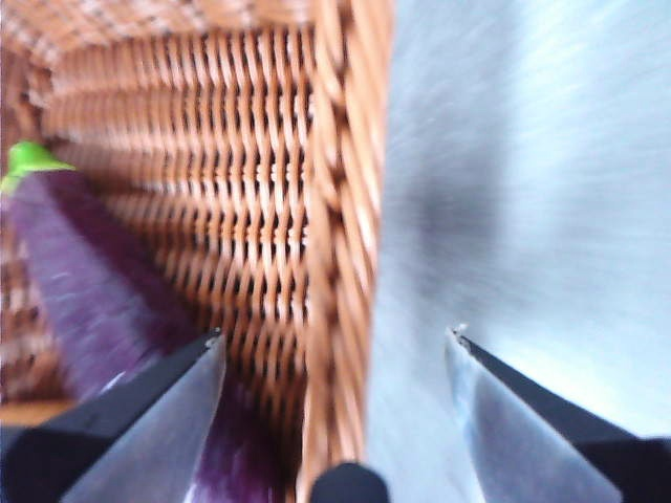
Operator: distance from camera to the eggplant at (93, 284)?
(A) 28.7 cm
(B) 14.4 cm
Robot: B
Operator: Find the distance between the point at (477, 386) and the camera.
(A) 7.2 cm
(B) 4.6 cm
(C) 11.2 cm
(D) 3.0 cm
Robot: C
Operator: Estimate the extra distance from the camera to the point at (82, 44) compared with the point at (337, 481).
(A) 11.2 cm
(B) 46.3 cm
(C) 22.8 cm
Robot: A
Operator: Identify the one closer to the camera: the point at (107, 237) or the point at (344, 37).
(A) the point at (344, 37)
(B) the point at (107, 237)
Robot: A
Operator: What distance separates the point at (274, 136) from the camera?
(A) 9.9 cm
(B) 25.4 cm
(C) 15.9 cm
Robot: C
Operator: Looking at this photo, what's the depth of the point at (151, 29)?
(A) 80.2 cm
(B) 16.6 cm
(C) 36.5 cm
Robot: B
